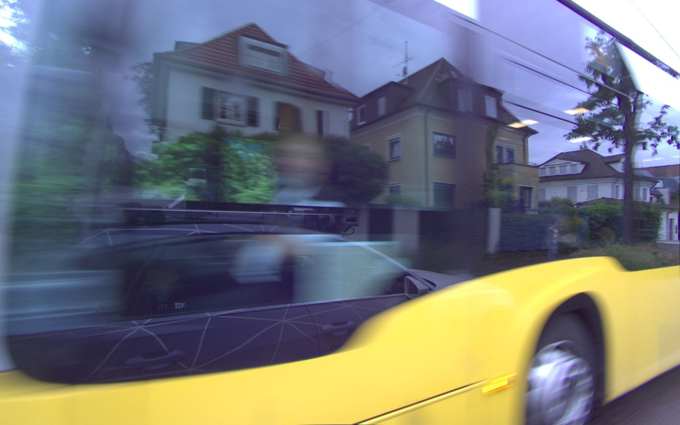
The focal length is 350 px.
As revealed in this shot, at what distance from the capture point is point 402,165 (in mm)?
1676

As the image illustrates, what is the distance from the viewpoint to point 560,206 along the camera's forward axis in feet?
22.1

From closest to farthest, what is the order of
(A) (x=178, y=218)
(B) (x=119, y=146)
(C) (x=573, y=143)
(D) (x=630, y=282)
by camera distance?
1. (A) (x=178, y=218)
2. (D) (x=630, y=282)
3. (B) (x=119, y=146)
4. (C) (x=573, y=143)

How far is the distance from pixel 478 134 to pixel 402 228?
0.68 m

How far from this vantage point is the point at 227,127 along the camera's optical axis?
1.05 metres

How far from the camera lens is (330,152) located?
116cm

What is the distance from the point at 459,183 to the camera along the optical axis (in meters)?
1.57

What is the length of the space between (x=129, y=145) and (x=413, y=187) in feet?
8.48

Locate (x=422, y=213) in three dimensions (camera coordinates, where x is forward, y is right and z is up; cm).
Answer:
(138, 32, 0)

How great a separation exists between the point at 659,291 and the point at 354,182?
2923 mm

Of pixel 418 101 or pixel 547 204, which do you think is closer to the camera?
pixel 418 101

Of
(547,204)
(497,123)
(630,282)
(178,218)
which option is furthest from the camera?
(497,123)

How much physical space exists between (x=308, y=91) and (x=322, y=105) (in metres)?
0.17

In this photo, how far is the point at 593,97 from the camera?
2266 millimetres

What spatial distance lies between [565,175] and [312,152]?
22.5ft

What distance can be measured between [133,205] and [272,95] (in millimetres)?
519

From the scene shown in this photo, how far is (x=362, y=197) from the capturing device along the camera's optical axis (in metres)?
1.78

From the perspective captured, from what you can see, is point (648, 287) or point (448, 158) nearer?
point (448, 158)

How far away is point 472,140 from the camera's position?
162cm

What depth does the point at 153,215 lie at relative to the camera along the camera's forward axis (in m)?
1.16

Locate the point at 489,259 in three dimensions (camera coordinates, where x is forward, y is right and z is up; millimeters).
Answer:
(2346, 986, -286)

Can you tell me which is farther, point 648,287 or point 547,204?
point 648,287

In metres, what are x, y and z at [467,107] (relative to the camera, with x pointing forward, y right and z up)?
(1.62, 0.58, 0.48)
